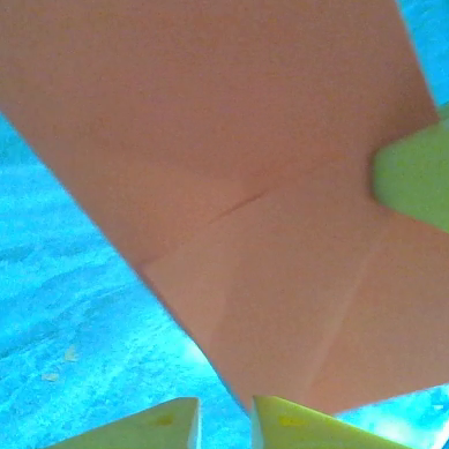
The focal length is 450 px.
left-right and up-down from the gripper axis to the orange sheet @ (210, 112) (millimeters; use signs: + is left and up): [4, 53]
